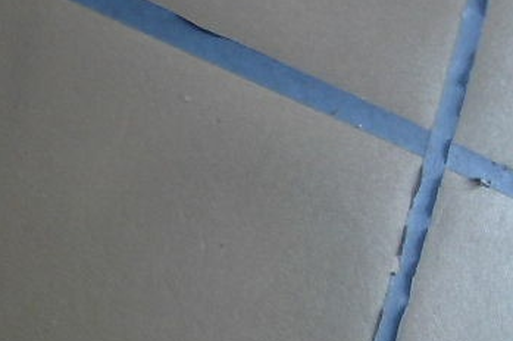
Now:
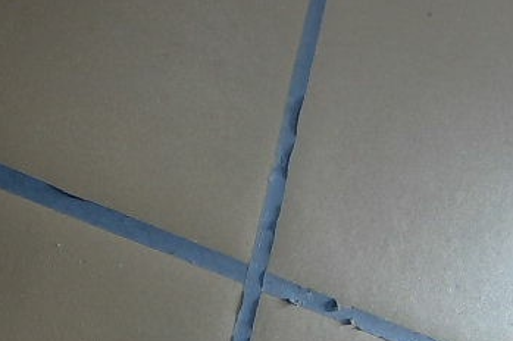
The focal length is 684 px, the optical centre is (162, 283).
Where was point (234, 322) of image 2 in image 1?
[409, 208]
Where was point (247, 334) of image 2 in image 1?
[425, 224]
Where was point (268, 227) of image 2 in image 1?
[458, 81]
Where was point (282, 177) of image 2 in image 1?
[480, 12]
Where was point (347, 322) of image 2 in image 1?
out of view
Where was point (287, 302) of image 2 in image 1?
[477, 182]
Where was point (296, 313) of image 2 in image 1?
[487, 198]
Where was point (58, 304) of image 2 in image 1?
[185, 179]
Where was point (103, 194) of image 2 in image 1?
[245, 30]
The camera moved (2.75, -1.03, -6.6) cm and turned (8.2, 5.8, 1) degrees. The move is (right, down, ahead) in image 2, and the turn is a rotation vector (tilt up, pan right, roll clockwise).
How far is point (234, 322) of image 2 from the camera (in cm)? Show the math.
Same point in image 1: (409, 208)
Lens distortion: small
With the camera's turn undone = (409, 208) rotated by (-8.2, -5.8, -1) degrees = (332, 304)
Disparity in x = 332 - 234 = 98 px
Pixels from centre = 332 - 162 = 170 px
Depth = (focal length * move right - pixels from centre * move ahead) / disparity = (684 * 2.75 - 170 * (-6.6)) / 98 = (1881 - (-1122)) / 98 = 3003 / 98 = 30.6 cm
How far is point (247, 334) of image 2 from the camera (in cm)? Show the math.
Same point in image 1: (425, 224)
Lens distortion: small
With the camera's turn undone = (425, 224) rotated by (-8.2, -5.8, -1) degrees = (347, 319)
Disparity in x = 347 - 247 = 100 px
Pixels from centre = 347 - 162 = 185 px
Depth = (focal length * move right - pixels from centre * move ahead) / disparity = (684 * 2.75 - 185 * (-6.6)) / 100 = (1881 - (-1221)) / 100 = 3102 / 100 = 31.0 cm
